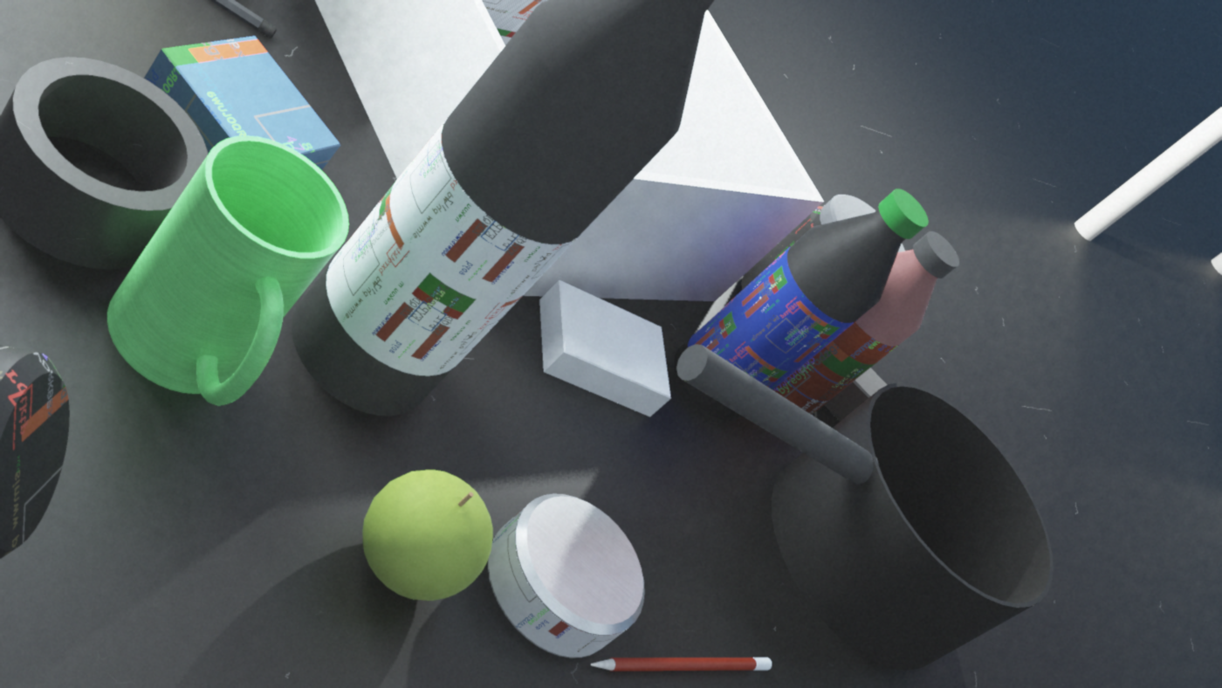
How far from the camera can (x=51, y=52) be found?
774mm

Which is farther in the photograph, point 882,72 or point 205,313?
point 882,72

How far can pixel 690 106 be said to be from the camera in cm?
106.1

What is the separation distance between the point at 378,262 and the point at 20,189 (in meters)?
0.173

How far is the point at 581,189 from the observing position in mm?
653

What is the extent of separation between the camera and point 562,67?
62.0cm

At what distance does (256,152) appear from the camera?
0.667 m

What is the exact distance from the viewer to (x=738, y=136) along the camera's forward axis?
103.0 centimetres

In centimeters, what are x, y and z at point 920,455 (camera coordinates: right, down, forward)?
(22.4, 8.0, 100.9)

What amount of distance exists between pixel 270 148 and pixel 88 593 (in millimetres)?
220

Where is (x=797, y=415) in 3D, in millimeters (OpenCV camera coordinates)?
(109, 42, 819)

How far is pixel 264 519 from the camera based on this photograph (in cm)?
67.7

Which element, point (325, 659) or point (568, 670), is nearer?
point (325, 659)

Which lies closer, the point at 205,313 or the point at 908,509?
the point at 205,313

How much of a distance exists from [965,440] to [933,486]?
0.150ft

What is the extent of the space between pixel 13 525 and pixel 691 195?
506 mm

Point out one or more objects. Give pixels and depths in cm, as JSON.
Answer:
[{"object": "mug", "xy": [227, 270], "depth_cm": 63.3}, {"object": "bottle", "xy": [806, 296], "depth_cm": 89.2}]

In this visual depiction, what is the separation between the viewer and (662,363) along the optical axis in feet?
3.020
